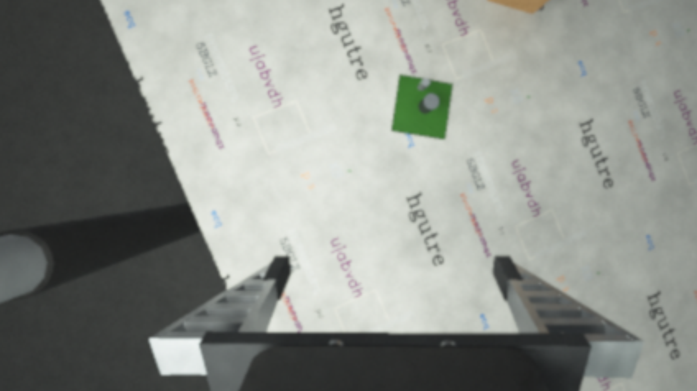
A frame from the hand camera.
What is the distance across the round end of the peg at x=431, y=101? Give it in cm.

2

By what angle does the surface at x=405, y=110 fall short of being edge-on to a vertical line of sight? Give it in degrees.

89

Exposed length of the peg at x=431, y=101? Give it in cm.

4

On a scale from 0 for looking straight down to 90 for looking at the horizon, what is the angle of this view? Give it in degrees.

3

